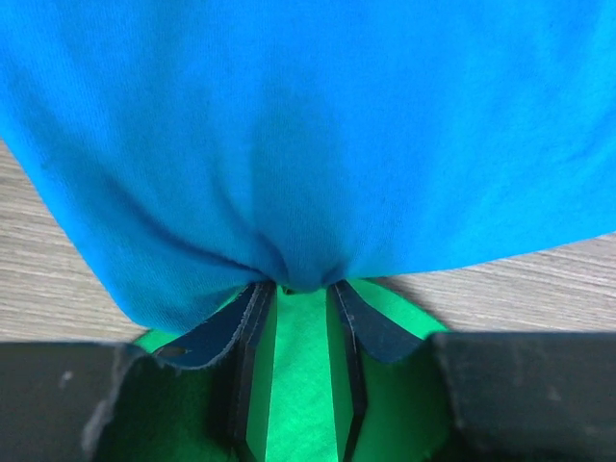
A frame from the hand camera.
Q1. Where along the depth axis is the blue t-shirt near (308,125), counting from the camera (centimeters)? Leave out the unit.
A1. 11.7

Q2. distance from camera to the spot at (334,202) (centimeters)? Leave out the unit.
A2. 12.5

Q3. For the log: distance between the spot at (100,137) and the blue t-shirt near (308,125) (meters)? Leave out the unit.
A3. 0.062

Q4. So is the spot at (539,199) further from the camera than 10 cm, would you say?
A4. yes

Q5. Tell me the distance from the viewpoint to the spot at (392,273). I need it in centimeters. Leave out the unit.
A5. 14.4

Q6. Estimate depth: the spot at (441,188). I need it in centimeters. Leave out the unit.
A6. 12.7

